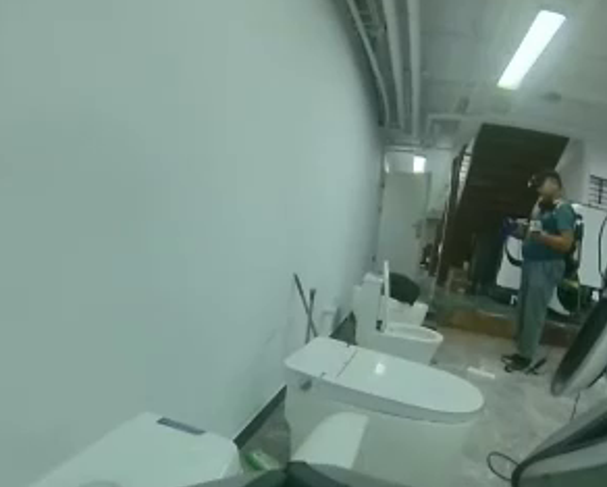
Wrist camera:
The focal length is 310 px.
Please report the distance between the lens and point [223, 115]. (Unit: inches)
It's roughly 35.9 inches from the lens.
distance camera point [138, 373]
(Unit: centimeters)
62.5 centimeters.
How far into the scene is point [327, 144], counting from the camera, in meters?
It's roughly 1.920 meters from the lens.
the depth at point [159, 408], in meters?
Roughly 0.681 meters.
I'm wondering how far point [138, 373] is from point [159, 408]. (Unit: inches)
Looks like 5.4 inches.
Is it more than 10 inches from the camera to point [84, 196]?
yep
